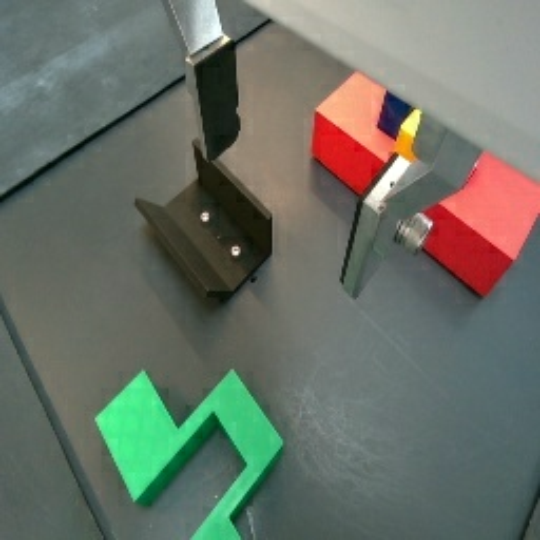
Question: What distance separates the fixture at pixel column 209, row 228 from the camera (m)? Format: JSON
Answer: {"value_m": 0.365}

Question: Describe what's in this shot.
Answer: A gripper's two fingers hang over a dark work surface holding a black angled bracket, a green zigzag-shaped piece and a red block with blue and yellow parts by it.

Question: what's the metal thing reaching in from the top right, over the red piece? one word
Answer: Gripper

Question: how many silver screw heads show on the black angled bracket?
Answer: Two screw heads

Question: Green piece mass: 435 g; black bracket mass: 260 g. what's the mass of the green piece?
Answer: The green piece has a mass of 435 g.

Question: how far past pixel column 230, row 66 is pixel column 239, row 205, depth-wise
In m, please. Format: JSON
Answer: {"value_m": 0.188}

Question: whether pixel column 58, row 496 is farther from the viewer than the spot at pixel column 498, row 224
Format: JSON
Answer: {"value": false}

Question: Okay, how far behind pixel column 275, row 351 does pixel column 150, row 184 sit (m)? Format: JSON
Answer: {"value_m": 0.091}

